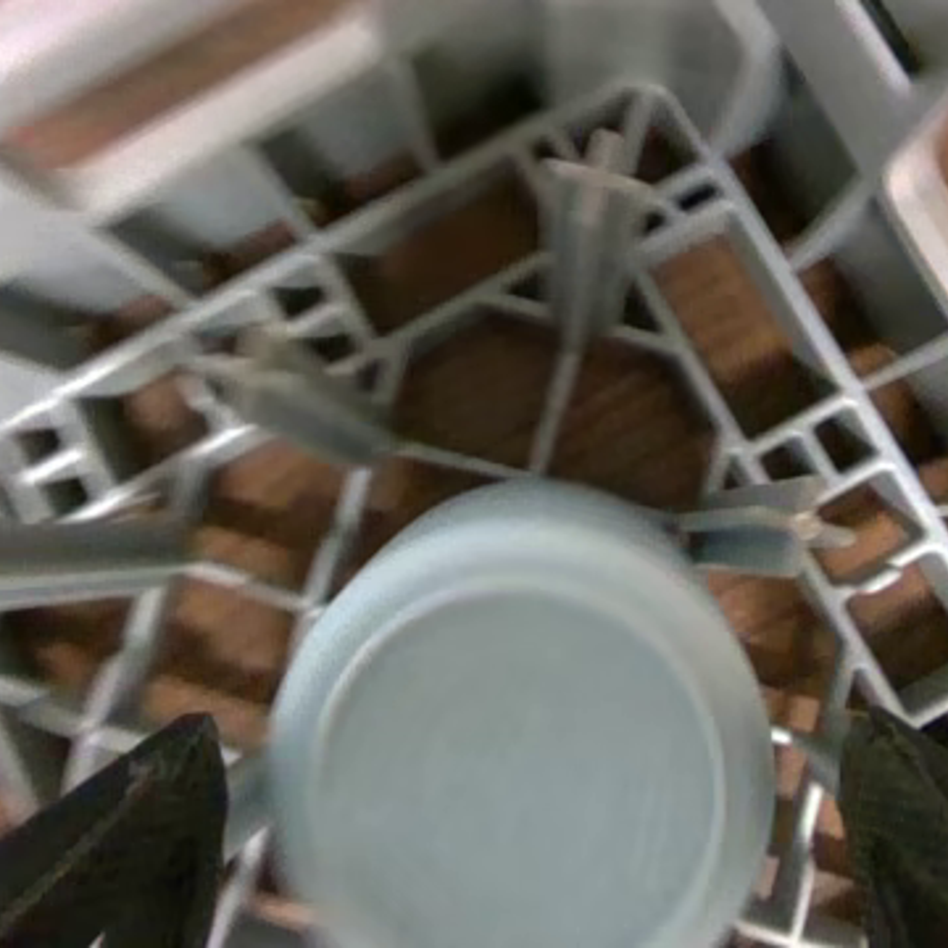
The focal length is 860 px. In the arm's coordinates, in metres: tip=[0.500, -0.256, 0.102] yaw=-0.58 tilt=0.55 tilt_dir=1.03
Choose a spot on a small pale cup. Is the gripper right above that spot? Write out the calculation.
Small pale cup: pixel (520, 712)
Spot straight below the gripper: (530, 784)
Gap right in the image ≈ -0.001 m
Gap up in the image ≈ 0.009 m
Image right, in the arm's axes = (cos(yaw), sin(yaw)) = (cos(-0.58), sin(-0.58)) = (0.836, -0.548)
Image up, in the arm's axes = (-sin(yaw), cos(yaw)) = (0.548, 0.836)
Move = gap right * image right + gap up * image up = -0.001 * (0.836, -0.548) + 0.009 * (0.548, 0.836) = (0.004, 0.008) m
Target = tip + move = (0.500, -0.256) + (0.004, 0.008) = (0.504, -0.248) m
Distance to move = sqrt(0.004^2 + 0.008^2) = 0.009 m
Lined up (within 0.02 m)? 0.009 < 0.02, so yes
